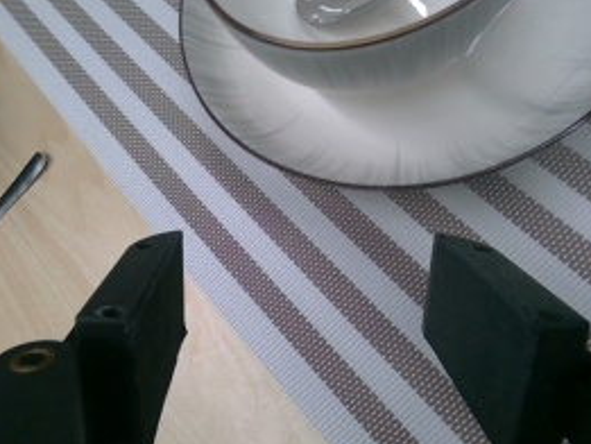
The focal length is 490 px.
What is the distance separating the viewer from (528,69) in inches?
7.43

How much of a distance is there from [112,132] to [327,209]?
4.76 inches

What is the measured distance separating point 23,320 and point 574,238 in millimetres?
239

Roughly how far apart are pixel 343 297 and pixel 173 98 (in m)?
0.129

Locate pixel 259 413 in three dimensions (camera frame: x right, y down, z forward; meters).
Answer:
(-0.014, 0.074, 0.189)

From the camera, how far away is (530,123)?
0.576ft

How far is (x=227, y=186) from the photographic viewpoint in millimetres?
219

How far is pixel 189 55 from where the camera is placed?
204mm

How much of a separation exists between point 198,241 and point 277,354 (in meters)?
0.061

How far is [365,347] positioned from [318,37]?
0.407ft

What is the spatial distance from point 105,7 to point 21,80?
6.4cm

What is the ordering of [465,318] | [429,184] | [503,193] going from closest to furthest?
1. [465,318]
2. [429,184]
3. [503,193]

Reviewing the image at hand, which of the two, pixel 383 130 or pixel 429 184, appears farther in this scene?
pixel 383 130

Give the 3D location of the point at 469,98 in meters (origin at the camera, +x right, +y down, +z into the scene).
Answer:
(0.066, -0.047, 0.193)

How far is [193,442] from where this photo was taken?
193 millimetres

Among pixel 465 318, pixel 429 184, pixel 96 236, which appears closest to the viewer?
pixel 465 318

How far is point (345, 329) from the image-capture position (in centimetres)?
18.9

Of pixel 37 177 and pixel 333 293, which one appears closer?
pixel 333 293

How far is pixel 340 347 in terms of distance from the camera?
0.617ft

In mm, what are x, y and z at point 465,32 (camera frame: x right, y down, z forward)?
(48, -53, 143)

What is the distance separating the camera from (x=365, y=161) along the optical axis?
0.189 metres

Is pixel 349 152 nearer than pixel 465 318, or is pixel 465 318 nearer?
pixel 465 318

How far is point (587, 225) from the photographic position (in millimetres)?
178
